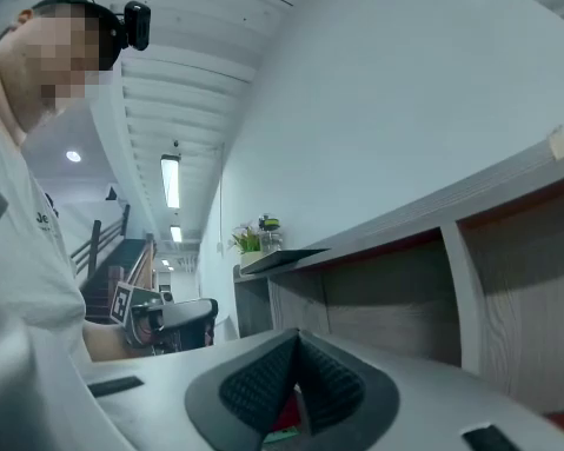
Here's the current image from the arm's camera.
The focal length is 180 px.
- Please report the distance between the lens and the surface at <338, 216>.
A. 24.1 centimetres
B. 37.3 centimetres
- B.
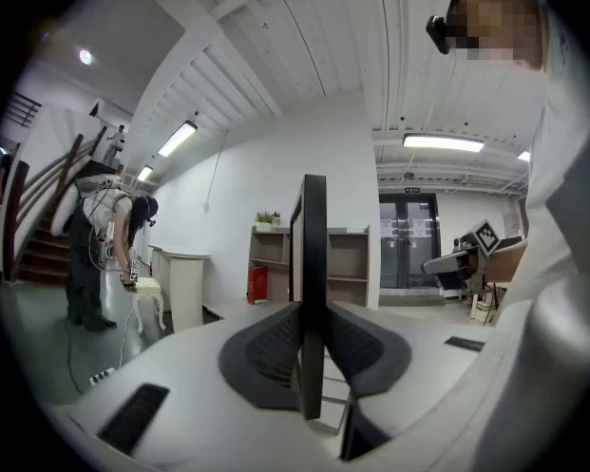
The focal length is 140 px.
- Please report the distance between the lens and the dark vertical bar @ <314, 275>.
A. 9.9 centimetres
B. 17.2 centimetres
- A.
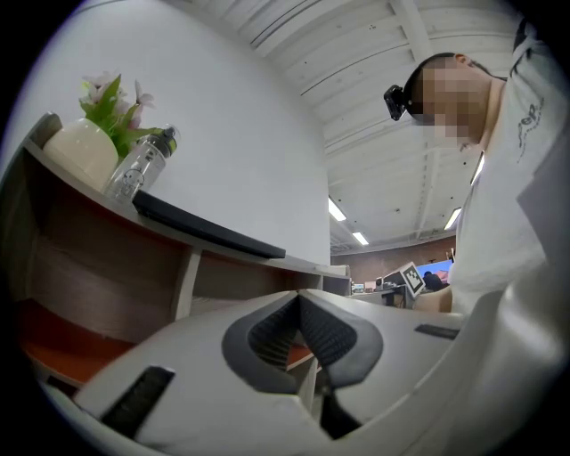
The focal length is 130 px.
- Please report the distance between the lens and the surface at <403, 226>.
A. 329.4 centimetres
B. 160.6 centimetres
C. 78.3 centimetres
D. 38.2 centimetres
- A.
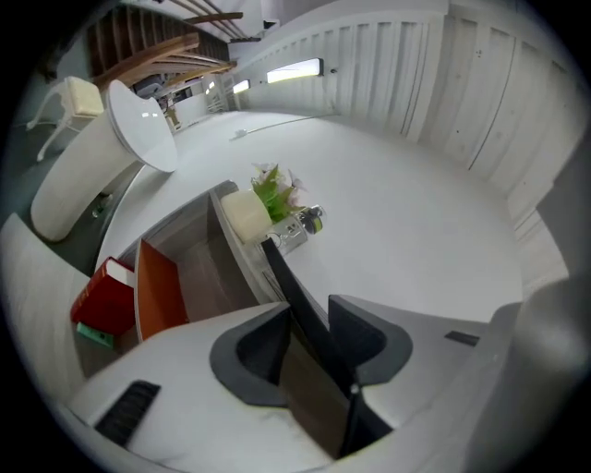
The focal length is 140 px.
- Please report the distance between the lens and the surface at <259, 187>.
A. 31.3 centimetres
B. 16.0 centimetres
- A.
